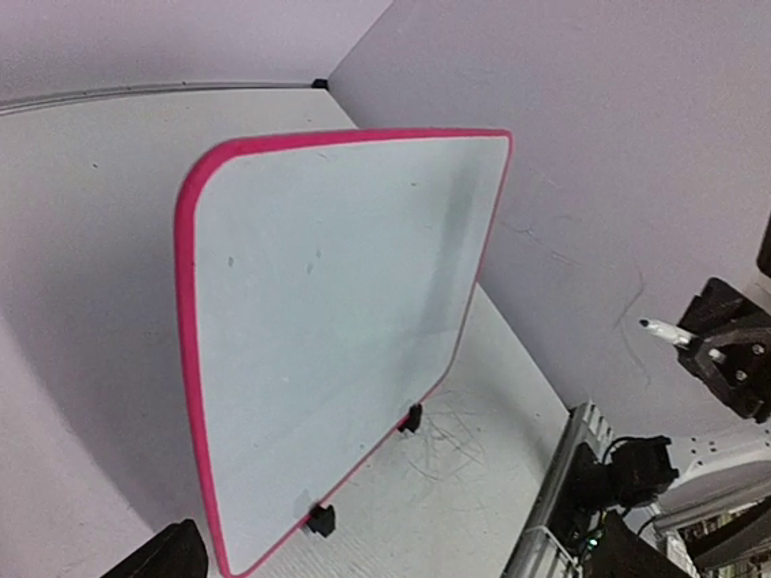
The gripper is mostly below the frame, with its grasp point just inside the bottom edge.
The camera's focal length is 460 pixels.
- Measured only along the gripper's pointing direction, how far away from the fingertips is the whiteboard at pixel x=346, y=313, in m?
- 0.174 m.
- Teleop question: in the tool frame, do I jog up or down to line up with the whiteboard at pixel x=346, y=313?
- Down.
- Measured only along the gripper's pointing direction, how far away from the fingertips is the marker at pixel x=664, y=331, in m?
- 0.136 m.
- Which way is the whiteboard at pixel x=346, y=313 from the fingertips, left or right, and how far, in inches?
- Left by 1.3 in.
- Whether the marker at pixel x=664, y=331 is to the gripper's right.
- Yep.
